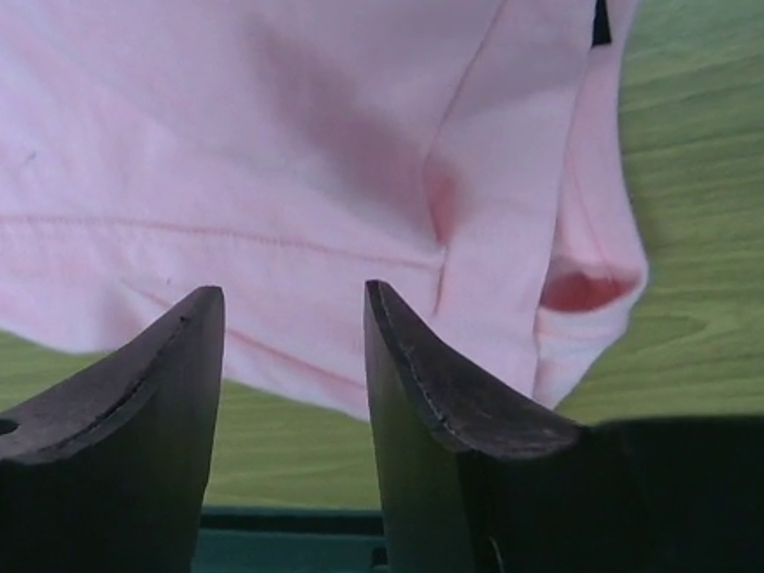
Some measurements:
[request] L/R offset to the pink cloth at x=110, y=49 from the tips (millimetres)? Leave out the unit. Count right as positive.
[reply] -55
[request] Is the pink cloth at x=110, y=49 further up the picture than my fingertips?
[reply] yes
